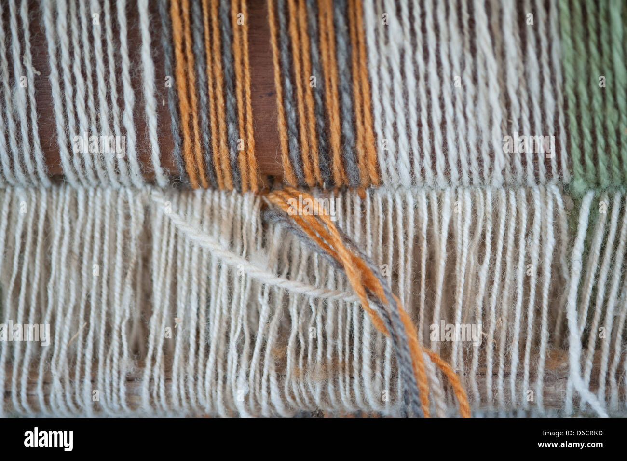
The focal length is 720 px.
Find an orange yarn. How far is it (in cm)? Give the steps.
Location: (370, 283)
Opposite edges: (286, 188), (468, 416)
Span in the image = sqrt((468 - 286)^2 + (416 - 188)^2) = 292 px
True span: about 7.5 cm
Distance = focal length * true span / span in the image = 720 * 7.5 / 292 = 18.5 cm
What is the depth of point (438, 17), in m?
0.189
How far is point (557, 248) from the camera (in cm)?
19.5
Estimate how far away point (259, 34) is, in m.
0.192
